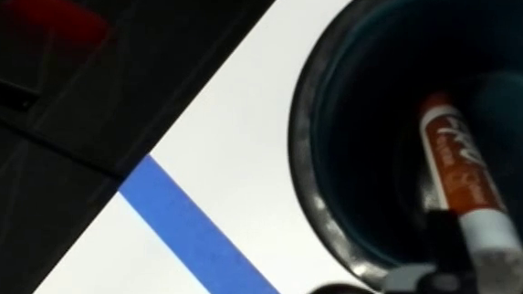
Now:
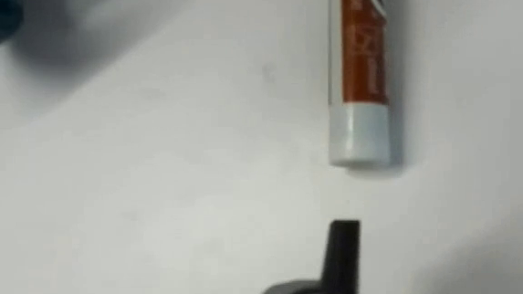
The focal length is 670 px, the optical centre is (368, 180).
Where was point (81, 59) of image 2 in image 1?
out of view
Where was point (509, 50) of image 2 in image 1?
out of view
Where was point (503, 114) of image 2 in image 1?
out of view
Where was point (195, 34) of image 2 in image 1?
out of view
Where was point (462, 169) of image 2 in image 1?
out of view
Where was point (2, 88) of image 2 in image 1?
out of view
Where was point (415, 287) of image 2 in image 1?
out of view
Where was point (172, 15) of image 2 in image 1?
out of view
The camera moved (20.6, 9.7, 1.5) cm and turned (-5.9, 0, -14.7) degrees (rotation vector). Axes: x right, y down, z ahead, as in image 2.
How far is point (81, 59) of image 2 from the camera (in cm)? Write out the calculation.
In image 1: out of view, so can't triangulate
Estimated depth ≈ 23.9 cm
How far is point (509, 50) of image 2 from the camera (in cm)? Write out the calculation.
In image 1: out of view, so can't triangulate
Estimated depth ≈ 20.3 cm
